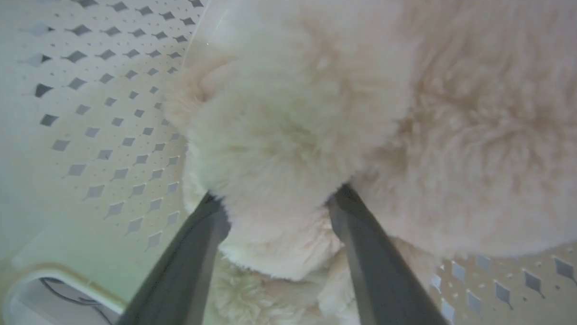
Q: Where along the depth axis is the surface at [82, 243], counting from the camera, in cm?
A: 11.3
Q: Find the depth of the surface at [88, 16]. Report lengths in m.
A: 0.103
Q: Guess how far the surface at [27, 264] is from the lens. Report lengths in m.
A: 0.094
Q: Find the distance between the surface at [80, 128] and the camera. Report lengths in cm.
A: 12.6
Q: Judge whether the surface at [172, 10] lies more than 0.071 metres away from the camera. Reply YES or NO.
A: YES.
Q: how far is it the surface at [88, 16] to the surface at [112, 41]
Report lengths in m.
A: 0.021
